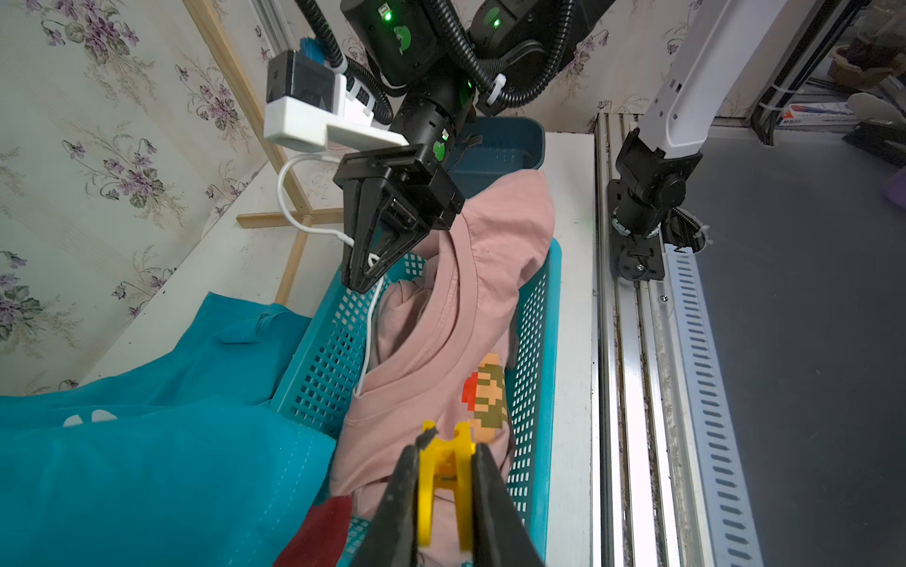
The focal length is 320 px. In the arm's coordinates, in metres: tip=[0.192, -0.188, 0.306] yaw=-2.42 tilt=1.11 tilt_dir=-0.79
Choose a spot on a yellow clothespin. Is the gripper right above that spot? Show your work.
Yellow clothespin: at (445, 459)
Where the gripper would land: (447, 459)
Error right in the picture ≈ -0.001 m
Error up in the picture ≈ 0.000 m
Picture right, in the arm's axes = (cos(yaw), sin(yaw)) = (cos(-2.42), sin(-2.42)) = (-0.751, -0.661)
Picture up, in the arm's axes = (-sin(yaw), cos(yaw)) = (0.661, -0.751)
Move = error right * picture right + error up * picture up = -0.001 * (-0.751, -0.661) + 0.000 * (0.661, -0.751) = (0.001, 0.001) m
Goal = tip + move = (0.192, -0.188) + (0.001, 0.001) = (0.193, -0.187) m
Distance to move = sqrt(0.001^2 + 0.001^2) = 0.001 m
Lined up (within 0.02 m)? 0.001 < 0.02, so yes
